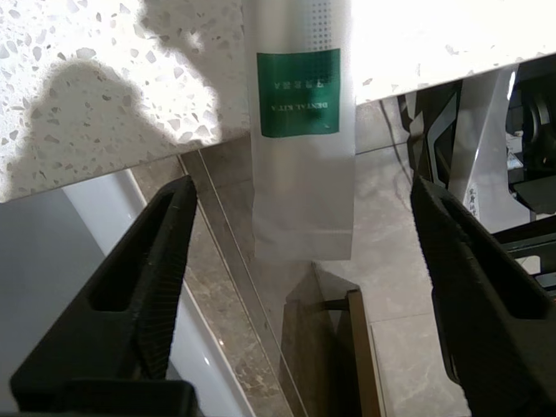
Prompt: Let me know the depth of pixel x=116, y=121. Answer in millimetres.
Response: 158

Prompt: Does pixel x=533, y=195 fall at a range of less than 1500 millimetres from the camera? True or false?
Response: true

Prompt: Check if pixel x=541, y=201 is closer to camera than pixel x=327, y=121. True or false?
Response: false

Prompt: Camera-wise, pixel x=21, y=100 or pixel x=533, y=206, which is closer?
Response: pixel x=21, y=100

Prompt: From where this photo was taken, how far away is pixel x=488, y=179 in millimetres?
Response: 822

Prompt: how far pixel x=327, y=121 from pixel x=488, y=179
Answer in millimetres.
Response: 793

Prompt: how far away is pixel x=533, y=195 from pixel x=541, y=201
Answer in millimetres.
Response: 26

